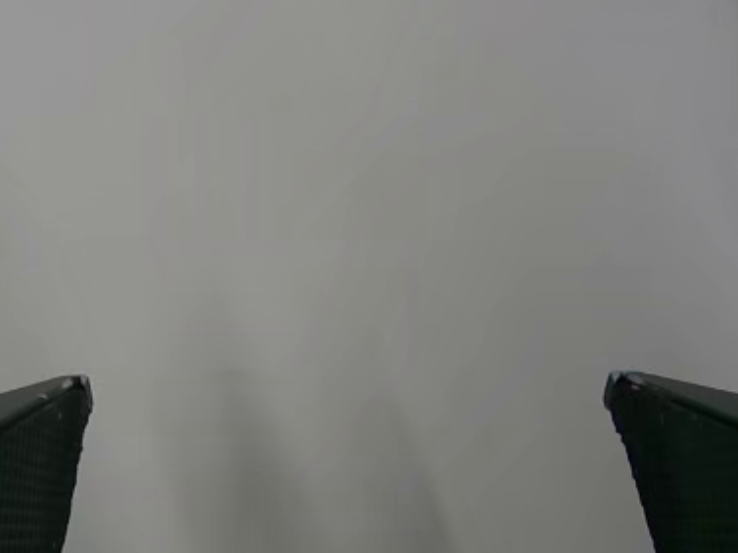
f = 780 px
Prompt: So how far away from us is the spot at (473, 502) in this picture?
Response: 0.140 m, roughly.

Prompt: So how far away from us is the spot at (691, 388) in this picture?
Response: 0.094 m, roughly.

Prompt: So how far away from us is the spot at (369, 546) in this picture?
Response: 0.138 m, roughly.

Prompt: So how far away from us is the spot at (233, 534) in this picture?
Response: 0.137 m, roughly.

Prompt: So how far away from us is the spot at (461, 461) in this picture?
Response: 0.144 m, roughly.

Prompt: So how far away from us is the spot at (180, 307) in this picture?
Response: 0.156 m, roughly.

